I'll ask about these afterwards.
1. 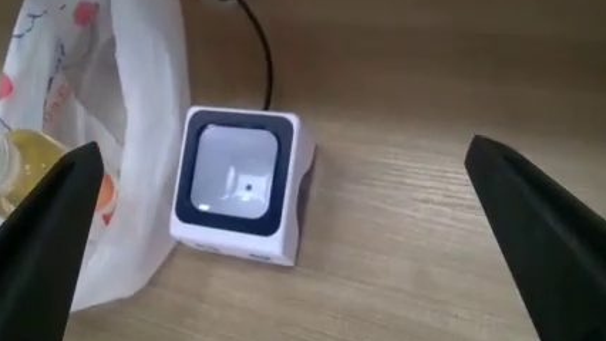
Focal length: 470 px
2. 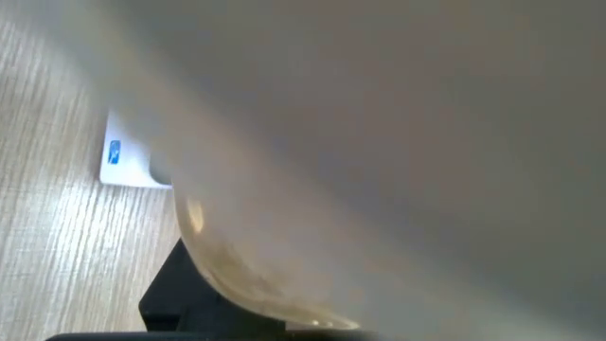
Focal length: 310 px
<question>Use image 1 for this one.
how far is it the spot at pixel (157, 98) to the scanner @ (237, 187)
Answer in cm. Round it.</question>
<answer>Roughly 11 centimeters.</answer>
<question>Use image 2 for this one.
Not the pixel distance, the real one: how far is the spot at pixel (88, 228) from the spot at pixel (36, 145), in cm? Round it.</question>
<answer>About 7 centimeters.</answer>
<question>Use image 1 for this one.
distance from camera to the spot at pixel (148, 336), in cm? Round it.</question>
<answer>The camera is 38 centimeters from the spot at pixel (148, 336).</answer>
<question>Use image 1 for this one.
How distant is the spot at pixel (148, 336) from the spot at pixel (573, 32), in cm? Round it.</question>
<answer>The distance is about 42 centimeters.</answer>
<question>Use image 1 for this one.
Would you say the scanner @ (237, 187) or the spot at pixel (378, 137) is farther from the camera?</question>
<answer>That would be the spot at pixel (378, 137).</answer>
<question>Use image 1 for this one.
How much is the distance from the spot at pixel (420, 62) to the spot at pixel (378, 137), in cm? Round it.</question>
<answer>I get 7 centimeters.</answer>
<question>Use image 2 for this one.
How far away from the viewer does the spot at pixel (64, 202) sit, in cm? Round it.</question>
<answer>About 22 centimeters from the camera.</answer>
